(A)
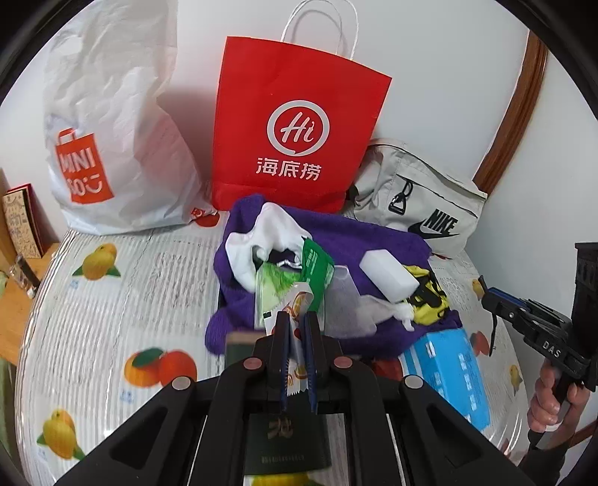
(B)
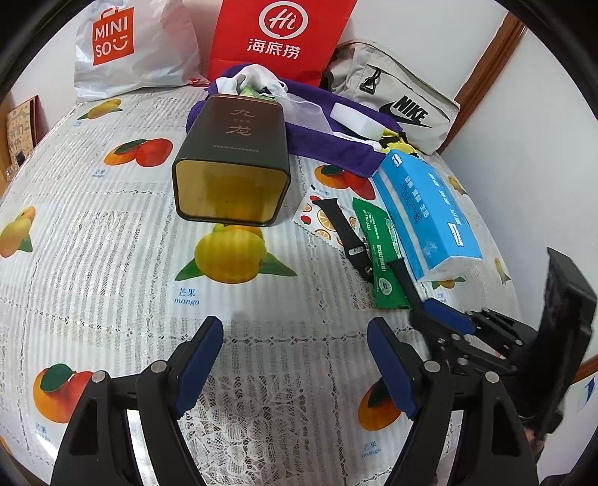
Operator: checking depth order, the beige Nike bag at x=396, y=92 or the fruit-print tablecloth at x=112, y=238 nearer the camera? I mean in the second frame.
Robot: The fruit-print tablecloth is closer.
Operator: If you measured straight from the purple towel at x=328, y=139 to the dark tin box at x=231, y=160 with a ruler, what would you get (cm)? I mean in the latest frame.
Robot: The distance is about 15.9 centimetres.
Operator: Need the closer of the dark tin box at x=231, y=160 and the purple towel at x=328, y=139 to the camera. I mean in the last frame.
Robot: I'd say the dark tin box.
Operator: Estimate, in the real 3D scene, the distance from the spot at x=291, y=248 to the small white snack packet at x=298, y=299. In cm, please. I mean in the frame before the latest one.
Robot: I'd say 15.4 centimetres.
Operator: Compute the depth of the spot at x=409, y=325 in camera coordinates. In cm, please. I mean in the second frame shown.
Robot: Its depth is about 18.7 centimetres.
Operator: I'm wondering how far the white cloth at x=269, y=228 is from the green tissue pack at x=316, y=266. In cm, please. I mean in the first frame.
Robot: Close to 7.3 centimetres.
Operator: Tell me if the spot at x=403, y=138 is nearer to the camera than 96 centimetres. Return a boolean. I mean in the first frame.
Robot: true
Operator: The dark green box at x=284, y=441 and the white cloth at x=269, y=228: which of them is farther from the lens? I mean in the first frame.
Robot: That's the white cloth.
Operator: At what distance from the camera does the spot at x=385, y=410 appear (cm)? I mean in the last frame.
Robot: Roughly 14.0 centimetres from the viewpoint.
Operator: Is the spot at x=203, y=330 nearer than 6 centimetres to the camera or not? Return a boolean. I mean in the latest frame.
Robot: false
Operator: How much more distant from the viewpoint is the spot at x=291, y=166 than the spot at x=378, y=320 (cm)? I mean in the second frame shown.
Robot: 13.7 centimetres behind.
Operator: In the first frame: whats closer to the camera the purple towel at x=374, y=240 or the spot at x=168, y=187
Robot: The spot at x=168, y=187, it seems.
